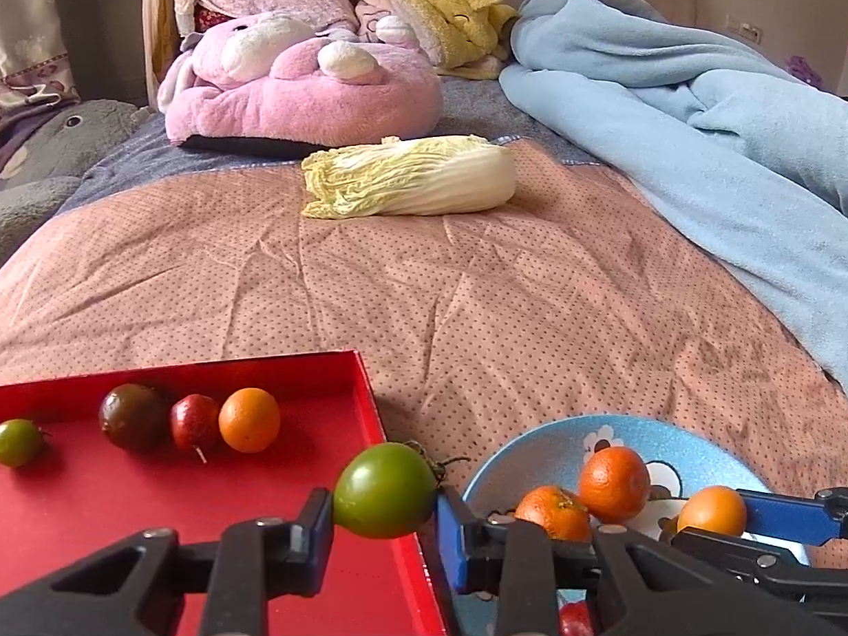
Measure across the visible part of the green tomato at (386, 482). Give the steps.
Real span ≈ 2.9 cm
Edges: (378, 539), (393, 442)
Span in pixels = sqrt((393 - 378)^2 + (539 - 442)^2) = 98 px
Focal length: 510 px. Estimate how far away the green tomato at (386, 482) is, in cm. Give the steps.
Distance = focal length * real span / span in pixels = 510 * 2.9 / 98 = 15.1 cm
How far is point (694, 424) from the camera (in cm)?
28.8
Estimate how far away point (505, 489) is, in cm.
25.3
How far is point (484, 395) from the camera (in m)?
0.314
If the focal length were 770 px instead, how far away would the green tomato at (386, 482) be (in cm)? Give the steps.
Distance = focal length * real span / span in pixels = 770 * 2.9 / 98 = 22.8 cm
